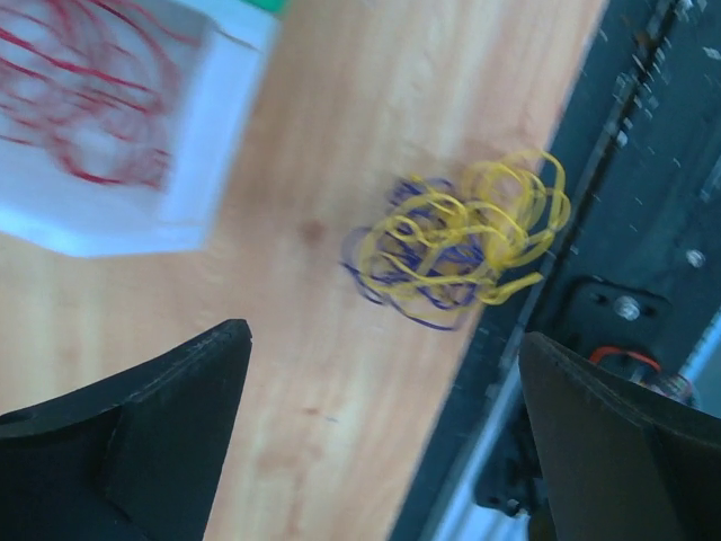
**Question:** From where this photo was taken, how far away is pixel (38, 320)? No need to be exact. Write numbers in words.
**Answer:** Three hundred twelve millimetres.

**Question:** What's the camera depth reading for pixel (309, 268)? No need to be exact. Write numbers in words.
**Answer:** Two hundred ninety-nine millimetres.

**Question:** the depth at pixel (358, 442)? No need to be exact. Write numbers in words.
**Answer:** Three hundred fifty-six millimetres.

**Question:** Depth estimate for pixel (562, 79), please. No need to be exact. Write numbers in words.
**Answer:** Two hundred fifty-five millimetres.

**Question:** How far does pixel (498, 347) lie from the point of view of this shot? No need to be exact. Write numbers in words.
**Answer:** Three hundred forty-four millimetres.

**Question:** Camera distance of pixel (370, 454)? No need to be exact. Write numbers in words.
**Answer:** Three hundred sixty-one millimetres.

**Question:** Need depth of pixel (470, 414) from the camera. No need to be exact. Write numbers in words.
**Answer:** Three hundred sixty-five millimetres.

